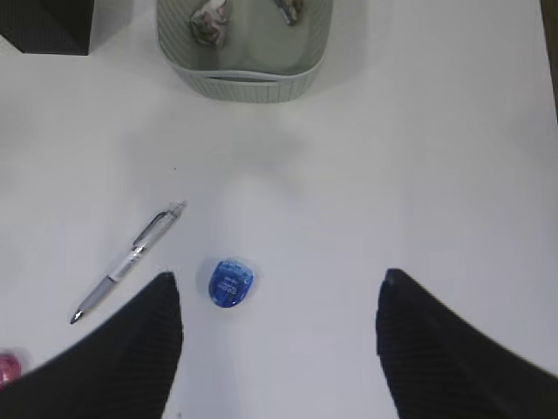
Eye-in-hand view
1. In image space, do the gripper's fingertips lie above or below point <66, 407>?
Above.
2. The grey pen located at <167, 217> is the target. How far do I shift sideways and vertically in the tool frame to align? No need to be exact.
Left: 10 cm, then down: 12 cm.
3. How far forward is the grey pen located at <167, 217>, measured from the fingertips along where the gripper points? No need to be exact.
28 cm.
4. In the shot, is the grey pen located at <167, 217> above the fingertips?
Yes.
